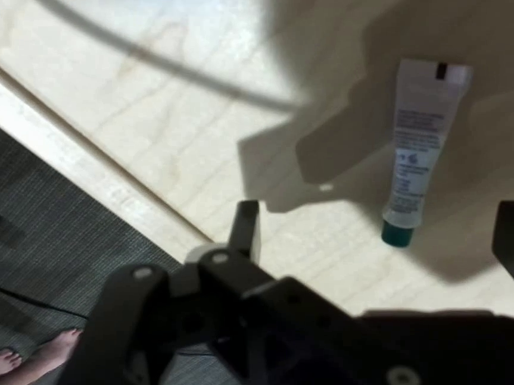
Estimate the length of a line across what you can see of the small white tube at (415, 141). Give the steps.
Actual span ≈ 7.0 cm
Edge pixels: (388, 243), (437, 62)
Apparent span = √((437 − 388)² + (243 − 62)²) = 188 px
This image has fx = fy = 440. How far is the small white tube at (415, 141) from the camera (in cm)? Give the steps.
Depth = focal length × actual span / apparent span = 440 × 7.0 / 188 = 16.4 cm
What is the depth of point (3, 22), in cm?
14.7
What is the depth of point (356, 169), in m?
0.17
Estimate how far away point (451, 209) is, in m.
0.18
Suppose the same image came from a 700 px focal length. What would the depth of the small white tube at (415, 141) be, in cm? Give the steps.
Depth = focal length × actual span / apparent span = 700 × 7.0 / 188 = 26.1 cm
